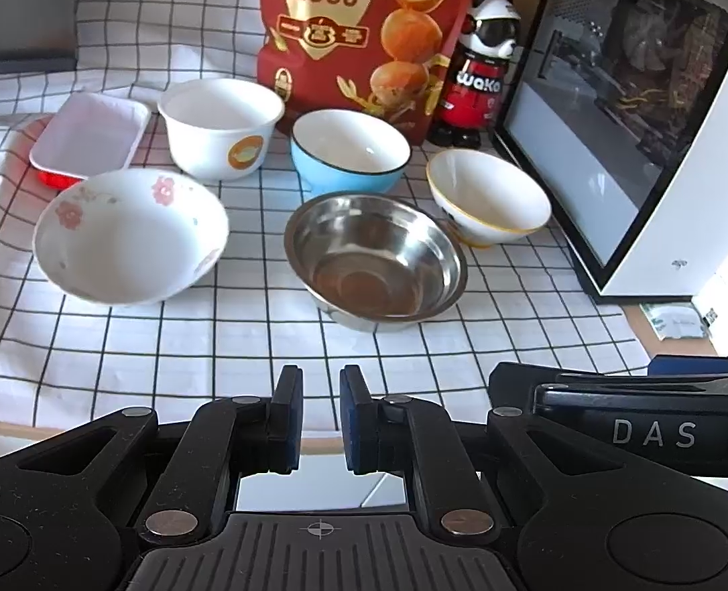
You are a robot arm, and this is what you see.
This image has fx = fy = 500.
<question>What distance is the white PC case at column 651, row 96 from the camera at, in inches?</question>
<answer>17.6 inches</answer>
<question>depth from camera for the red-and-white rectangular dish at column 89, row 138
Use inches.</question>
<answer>21.2 inches</answer>
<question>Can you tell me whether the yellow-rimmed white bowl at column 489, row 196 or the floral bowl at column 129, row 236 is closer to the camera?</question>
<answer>the floral bowl</answer>
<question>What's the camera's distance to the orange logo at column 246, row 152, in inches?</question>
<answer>20.9 inches</answer>
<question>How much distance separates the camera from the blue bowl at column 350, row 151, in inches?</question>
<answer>23.3 inches</answer>
